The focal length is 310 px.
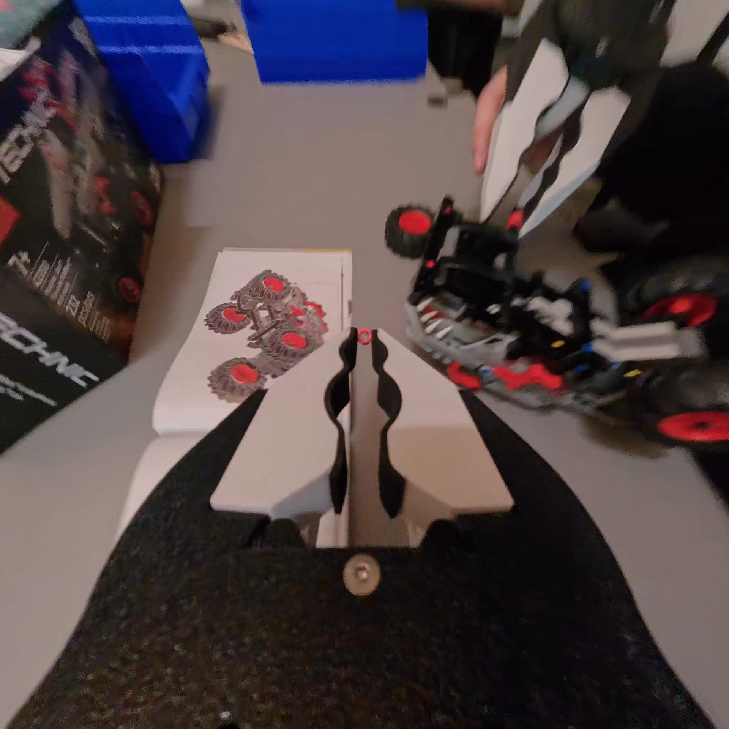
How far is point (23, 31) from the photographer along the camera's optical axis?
186mm

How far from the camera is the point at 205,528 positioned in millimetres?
60

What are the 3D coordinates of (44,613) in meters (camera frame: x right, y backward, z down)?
(-0.165, -0.157, 0.128)

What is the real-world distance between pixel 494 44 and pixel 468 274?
1.123 meters

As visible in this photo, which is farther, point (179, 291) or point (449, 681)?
point (179, 291)

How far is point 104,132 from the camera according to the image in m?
0.249

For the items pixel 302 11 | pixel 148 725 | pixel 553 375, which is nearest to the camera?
pixel 148 725

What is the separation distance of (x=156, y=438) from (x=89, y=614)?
17.5 centimetres

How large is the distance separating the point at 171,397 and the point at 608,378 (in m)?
0.278

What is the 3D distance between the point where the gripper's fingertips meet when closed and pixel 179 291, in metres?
0.210

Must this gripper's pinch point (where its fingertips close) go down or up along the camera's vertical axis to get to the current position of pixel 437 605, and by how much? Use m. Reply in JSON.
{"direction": "down", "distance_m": 0.051}

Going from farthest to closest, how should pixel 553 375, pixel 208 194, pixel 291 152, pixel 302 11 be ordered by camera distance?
pixel 302 11, pixel 291 152, pixel 208 194, pixel 553 375

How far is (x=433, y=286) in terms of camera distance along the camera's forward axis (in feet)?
0.509

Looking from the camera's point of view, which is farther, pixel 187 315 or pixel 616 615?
pixel 187 315

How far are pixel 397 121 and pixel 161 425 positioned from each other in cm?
50.8

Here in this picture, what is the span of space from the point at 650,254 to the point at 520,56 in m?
0.215

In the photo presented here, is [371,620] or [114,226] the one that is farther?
[114,226]

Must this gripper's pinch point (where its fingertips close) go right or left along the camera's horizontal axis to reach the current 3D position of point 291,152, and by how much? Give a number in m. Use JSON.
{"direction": "left", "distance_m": 0.095}

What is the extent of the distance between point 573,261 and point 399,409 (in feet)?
1.066

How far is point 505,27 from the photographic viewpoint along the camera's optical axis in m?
0.887

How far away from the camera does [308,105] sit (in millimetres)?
468

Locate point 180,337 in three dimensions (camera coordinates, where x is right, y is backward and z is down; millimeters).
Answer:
(-149, -248, -22)

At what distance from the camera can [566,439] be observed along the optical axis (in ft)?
0.719

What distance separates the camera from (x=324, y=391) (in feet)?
0.313

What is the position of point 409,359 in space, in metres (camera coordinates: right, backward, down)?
(0.016, -0.111, -0.002)

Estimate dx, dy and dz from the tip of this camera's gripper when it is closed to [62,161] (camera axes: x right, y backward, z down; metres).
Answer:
(-0.194, -0.044, -0.116)

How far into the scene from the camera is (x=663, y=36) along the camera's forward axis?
0.185 meters
